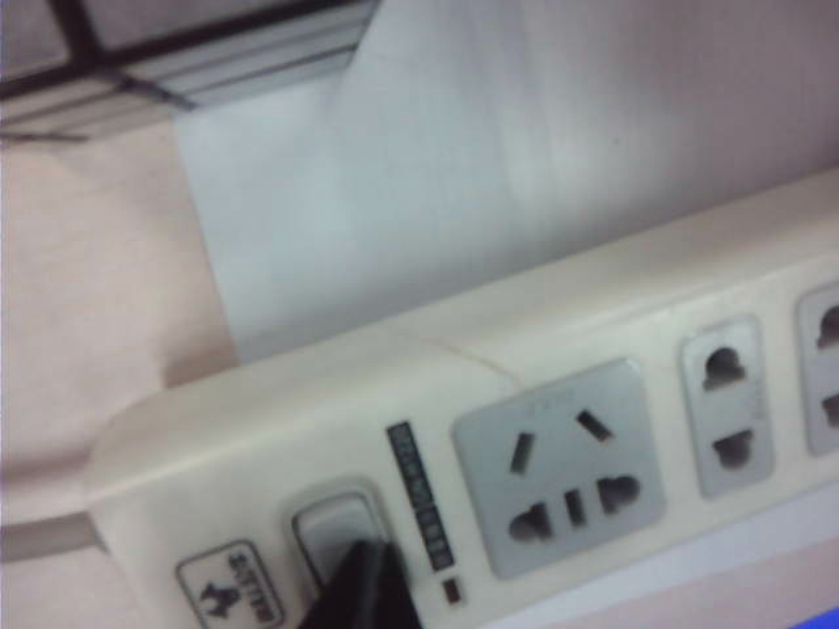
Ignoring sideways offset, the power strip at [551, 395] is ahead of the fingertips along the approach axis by 1.7 centimeters.
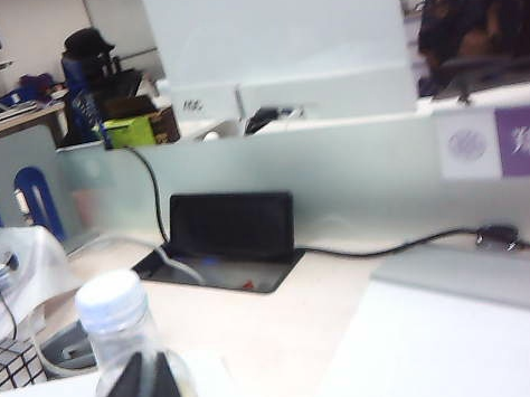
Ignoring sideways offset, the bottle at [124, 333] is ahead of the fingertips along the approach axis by 13.7 centimeters.
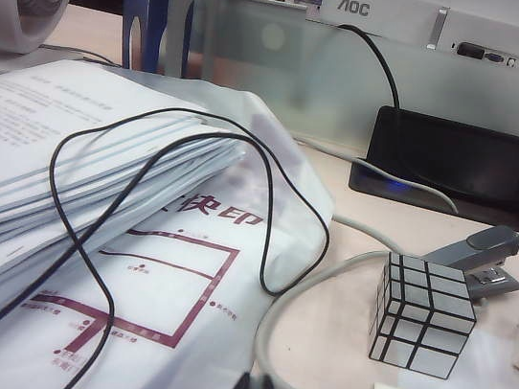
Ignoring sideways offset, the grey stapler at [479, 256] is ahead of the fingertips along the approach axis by 24.3 centimeters.
